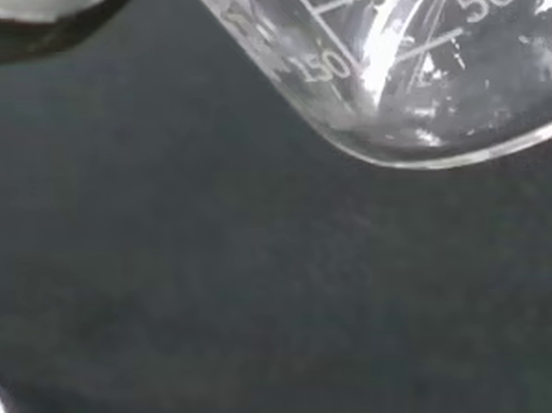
(1) If I'm looking through this camera, how far away is the point at (63, 160)? Measure in mm.
Solution: 252
(2) How far are the point at (50, 378) and the point at (256, 323) from each other? Measure in mm.
Solution: 41
(3) Give me the range from the camera to the point at (256, 323). Measure in mm.
Solution: 207
(4) Compute the depth of the point at (50, 378) in camera coordinates. Measure in mm.
Solution: 214
(5) How distant is the point at (549, 186) from the point at (480, 360)? Measure in mm.
Solution: 37
(6) What's the range from the camera to the point at (480, 360)? Measure in mm.
Solution: 188
(7) Does the camera see the point at (78, 195) at a greater distance than the point at (549, 186)? Return a boolean.
Solution: True
(8) The point at (493, 160) — depth? Measure in mm.
Solution: 213
